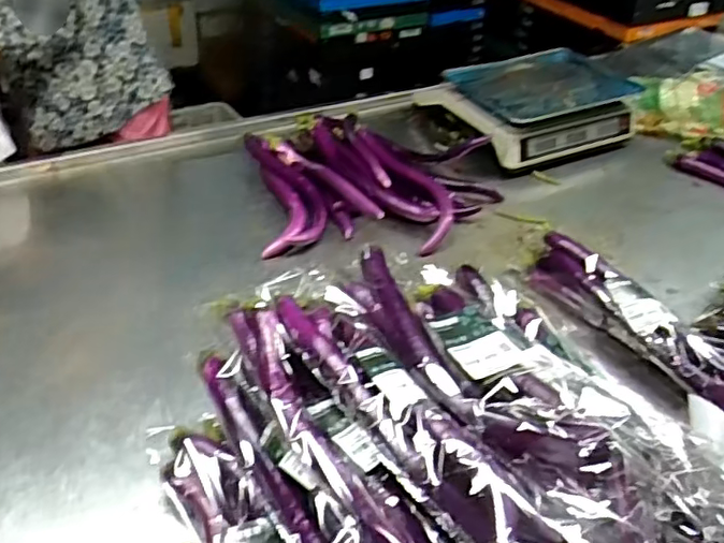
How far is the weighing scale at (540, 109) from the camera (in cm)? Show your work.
Endpoints: (416, 105), (608, 68)
Physical size ≈ 39.1 cm
Apparent size = √((608 − 416)² + (105 − 68)²) = 196 px
Focal length ≈ 660 px
Depth = focal length × physical size / apparent size = 660 × 39.1 / 196 = 131.7 cm
